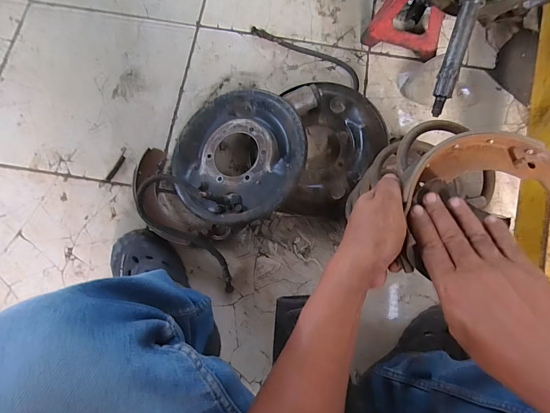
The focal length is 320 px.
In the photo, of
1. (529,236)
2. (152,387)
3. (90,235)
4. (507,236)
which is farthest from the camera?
(90,235)

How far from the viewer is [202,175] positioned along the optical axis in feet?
2.088

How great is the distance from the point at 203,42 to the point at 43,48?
13.87 inches

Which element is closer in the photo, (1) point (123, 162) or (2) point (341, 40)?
(1) point (123, 162)

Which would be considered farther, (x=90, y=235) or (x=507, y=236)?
(x=90, y=235)

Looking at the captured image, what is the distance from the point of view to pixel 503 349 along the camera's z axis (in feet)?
0.758

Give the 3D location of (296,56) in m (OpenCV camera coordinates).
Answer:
(0.048, -0.340, 0.734)

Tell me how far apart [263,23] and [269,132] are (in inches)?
12.18

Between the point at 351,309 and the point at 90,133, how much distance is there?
655mm

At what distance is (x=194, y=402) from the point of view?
22.3 centimetres

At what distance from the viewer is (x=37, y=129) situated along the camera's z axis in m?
0.673

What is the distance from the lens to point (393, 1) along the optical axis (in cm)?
67.3

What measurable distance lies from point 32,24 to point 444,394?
1.057 metres

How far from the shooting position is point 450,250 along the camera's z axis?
287 millimetres

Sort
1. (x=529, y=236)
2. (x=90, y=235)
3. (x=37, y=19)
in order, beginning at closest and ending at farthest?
(x=529, y=236)
(x=90, y=235)
(x=37, y=19)

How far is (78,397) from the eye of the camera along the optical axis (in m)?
0.161

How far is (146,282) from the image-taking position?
0.351 m

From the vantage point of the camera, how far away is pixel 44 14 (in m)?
0.731

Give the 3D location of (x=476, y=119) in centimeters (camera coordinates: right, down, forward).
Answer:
(44.1, -19.0, 70.3)

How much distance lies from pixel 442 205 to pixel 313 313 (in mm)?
161

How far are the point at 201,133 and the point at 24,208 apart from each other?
1.243ft

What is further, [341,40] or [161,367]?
[341,40]

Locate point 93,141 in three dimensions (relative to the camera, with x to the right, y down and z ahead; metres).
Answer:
(-0.381, -0.135, 0.676)
